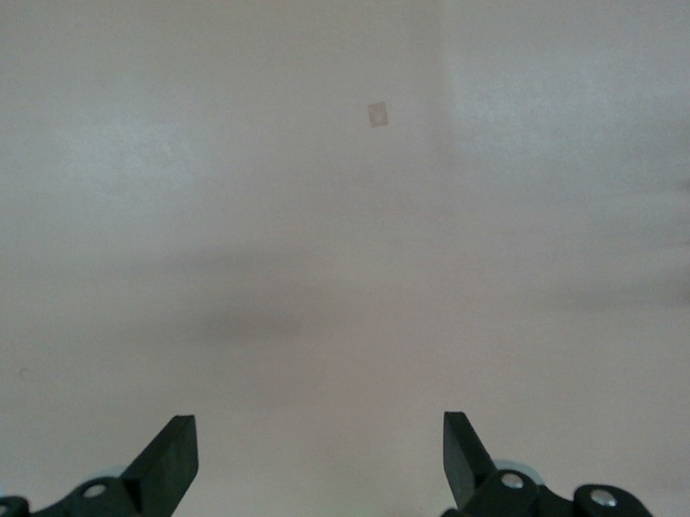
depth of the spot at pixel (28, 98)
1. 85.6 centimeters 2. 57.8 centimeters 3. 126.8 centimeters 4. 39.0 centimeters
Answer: 2.
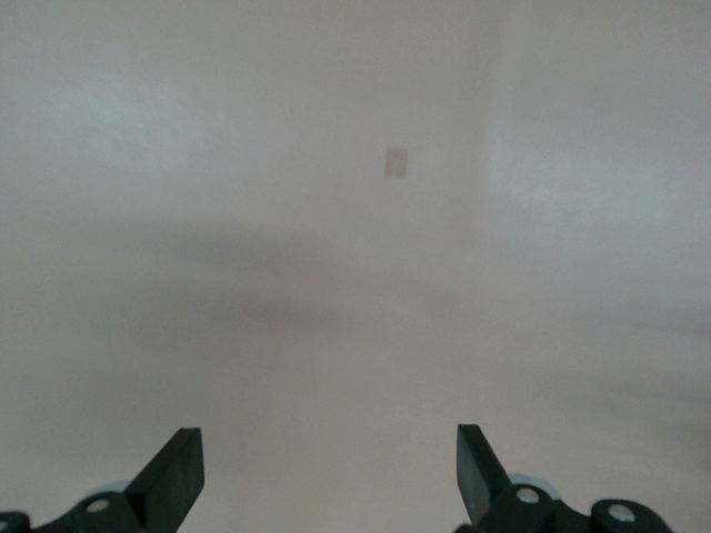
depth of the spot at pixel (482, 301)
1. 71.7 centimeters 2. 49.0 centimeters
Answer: 2.
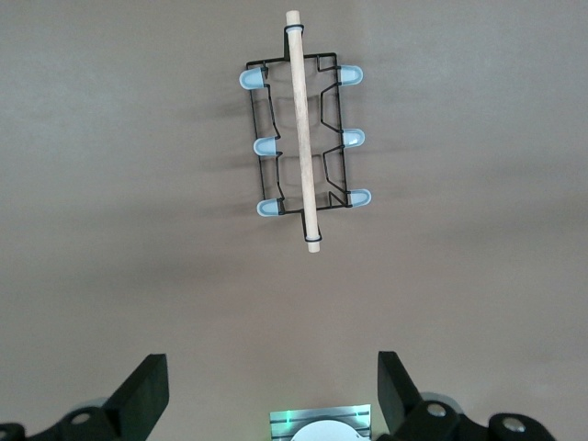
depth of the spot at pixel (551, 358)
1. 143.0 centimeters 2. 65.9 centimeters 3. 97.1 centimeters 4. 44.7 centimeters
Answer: 2.
